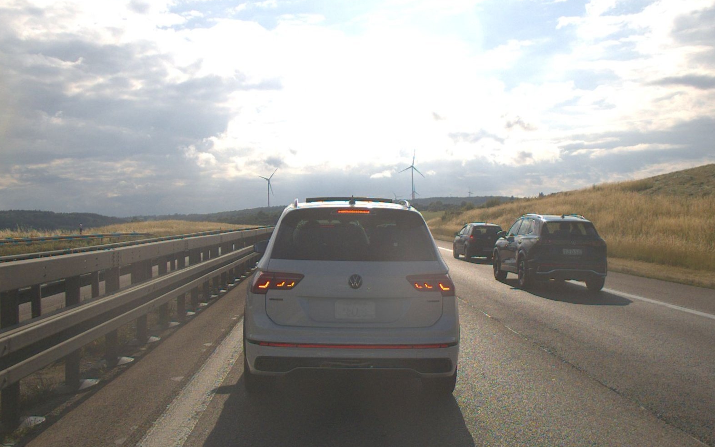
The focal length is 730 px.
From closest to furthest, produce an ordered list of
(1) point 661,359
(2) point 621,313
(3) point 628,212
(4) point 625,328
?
(1) point 661,359 → (4) point 625,328 → (2) point 621,313 → (3) point 628,212

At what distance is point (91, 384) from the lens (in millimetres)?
7008

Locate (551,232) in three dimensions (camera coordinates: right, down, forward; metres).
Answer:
(4.20, 0.19, 16.05)

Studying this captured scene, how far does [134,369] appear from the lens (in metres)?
7.81

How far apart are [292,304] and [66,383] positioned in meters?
3.26

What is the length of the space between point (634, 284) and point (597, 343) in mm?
9965

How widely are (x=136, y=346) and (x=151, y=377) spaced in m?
2.65

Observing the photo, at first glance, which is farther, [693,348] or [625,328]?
[625,328]

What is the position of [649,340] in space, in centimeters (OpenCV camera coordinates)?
(378, 144, 964)

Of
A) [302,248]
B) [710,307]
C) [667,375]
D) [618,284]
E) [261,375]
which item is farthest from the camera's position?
[618,284]

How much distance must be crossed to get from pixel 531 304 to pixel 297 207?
840 cm

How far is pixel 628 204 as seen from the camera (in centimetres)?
5319

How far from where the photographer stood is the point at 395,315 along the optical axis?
577 cm

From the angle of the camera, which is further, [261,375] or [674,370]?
[674,370]

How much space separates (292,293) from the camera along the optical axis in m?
5.57

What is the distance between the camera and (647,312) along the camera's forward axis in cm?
1272

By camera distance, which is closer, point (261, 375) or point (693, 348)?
point (261, 375)

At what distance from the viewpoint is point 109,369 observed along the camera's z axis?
806 cm

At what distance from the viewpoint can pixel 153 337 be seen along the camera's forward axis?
9.71 m

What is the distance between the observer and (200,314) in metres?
12.3

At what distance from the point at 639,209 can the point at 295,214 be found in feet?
162

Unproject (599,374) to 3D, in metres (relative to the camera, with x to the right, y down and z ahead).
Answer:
(2.42, 1.44, 7.42)

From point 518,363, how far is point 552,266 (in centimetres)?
828
